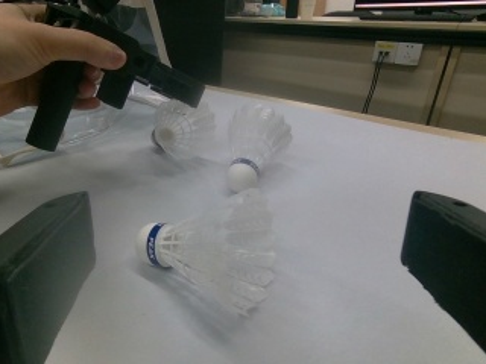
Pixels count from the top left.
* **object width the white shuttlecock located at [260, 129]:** 5 centimeters
